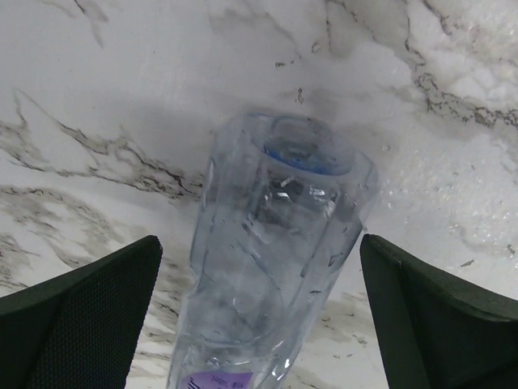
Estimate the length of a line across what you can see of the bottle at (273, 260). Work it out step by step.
Real size ≈ 7.3 cm
Edges: (192, 245), (338, 272)
Size in pixels = √((338 − 192)² + (272 − 245)²) = 148 px
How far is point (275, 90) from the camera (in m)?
0.132
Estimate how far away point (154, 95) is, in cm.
13.6
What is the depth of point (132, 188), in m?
0.160
